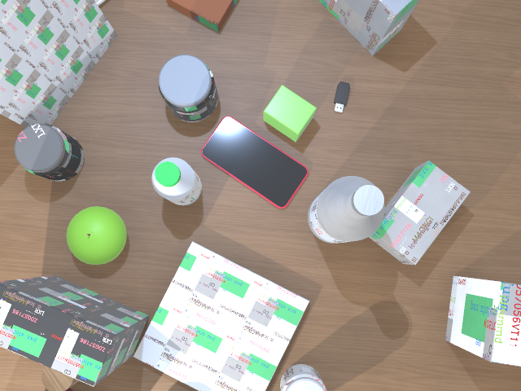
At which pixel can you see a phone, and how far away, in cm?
[254,162], 90.9 cm

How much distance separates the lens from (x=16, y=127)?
923 millimetres

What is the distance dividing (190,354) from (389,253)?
0.32 metres

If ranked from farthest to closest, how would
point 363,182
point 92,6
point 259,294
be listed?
1. point 259,294
2. point 92,6
3. point 363,182

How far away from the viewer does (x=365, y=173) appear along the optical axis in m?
0.92

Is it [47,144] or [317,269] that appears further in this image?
[317,269]

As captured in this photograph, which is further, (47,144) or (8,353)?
(8,353)

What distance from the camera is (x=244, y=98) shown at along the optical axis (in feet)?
3.04

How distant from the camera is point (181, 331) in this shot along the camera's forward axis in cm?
87.5

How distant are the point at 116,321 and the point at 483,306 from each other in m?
0.45

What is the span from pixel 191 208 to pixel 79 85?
0.814 feet

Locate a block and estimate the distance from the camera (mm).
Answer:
(289,113), 860 mm

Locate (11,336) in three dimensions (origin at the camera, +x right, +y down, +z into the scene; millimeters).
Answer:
(-277, 157, 695)

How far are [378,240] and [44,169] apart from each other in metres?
0.46

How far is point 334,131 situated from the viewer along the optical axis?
0.92m

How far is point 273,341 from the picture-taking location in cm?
87.4

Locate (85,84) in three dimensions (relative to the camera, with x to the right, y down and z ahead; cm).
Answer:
(-26.1, -16.5, 92.9)

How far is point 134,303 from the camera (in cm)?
89.9

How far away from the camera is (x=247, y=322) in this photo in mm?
876
